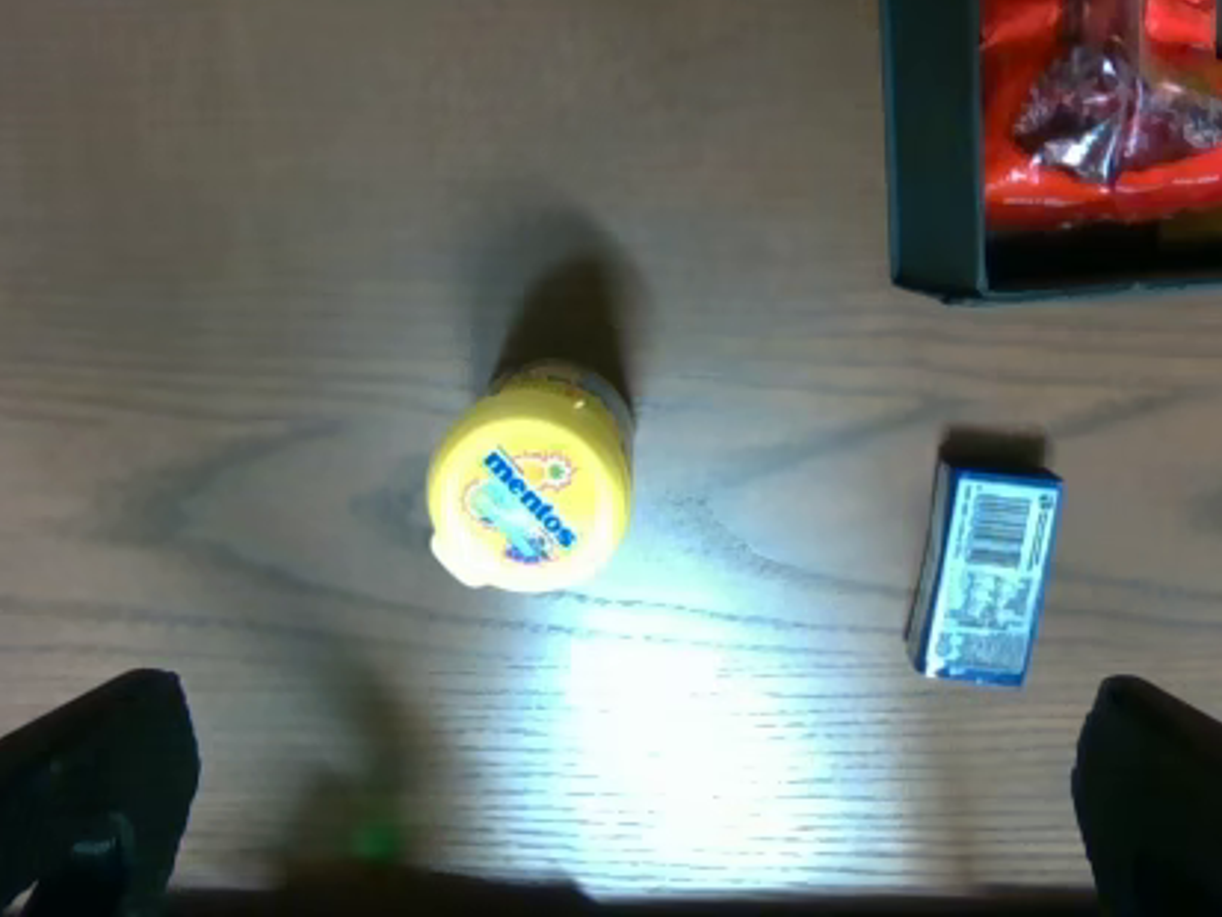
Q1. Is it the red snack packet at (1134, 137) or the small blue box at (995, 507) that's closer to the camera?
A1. Closer: the red snack packet

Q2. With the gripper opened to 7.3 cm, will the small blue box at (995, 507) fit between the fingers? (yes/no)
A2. yes

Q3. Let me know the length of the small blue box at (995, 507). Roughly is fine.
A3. Maybe 8 cm.

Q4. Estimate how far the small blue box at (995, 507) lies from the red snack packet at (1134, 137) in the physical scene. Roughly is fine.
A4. Around 13 cm.

